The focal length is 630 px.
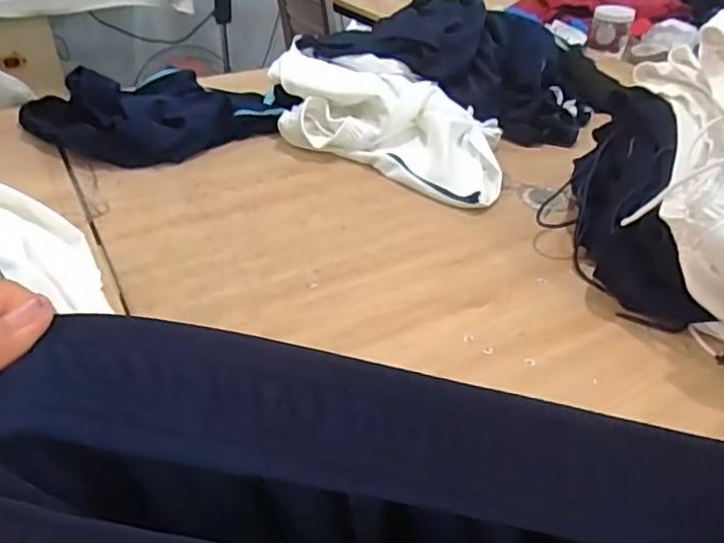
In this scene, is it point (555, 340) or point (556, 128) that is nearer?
point (555, 340)

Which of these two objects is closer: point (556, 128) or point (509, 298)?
point (509, 298)

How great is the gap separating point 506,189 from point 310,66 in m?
0.386

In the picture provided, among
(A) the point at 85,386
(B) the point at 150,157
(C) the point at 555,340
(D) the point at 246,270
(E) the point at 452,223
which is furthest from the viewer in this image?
(B) the point at 150,157

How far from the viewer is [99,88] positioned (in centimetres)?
106.3

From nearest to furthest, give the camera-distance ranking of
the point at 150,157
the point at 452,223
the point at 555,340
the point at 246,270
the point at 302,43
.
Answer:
the point at 555,340 < the point at 246,270 < the point at 452,223 < the point at 150,157 < the point at 302,43

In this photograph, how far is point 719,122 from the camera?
67.1cm

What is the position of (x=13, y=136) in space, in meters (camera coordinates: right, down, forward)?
(-0.561, -0.218, 1.021)

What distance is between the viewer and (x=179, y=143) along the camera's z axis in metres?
0.973

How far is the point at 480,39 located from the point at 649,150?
50.5cm

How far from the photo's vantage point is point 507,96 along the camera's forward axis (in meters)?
1.090

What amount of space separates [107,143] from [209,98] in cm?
18.4

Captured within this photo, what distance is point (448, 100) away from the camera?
39.98 inches

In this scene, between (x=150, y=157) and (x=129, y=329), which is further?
(x=150, y=157)

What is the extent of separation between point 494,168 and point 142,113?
564 mm

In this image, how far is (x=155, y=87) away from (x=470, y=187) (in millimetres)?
583

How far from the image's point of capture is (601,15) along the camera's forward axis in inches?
58.85

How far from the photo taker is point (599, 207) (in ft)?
2.474

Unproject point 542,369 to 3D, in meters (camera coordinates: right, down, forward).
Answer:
(0.187, 0.101, 0.646)

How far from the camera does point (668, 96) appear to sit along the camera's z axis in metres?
0.766

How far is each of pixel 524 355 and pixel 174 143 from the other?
2.043 feet

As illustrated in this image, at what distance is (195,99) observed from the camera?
104.9 cm

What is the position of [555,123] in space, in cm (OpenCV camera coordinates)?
(33.0, -25.3, 106.4)
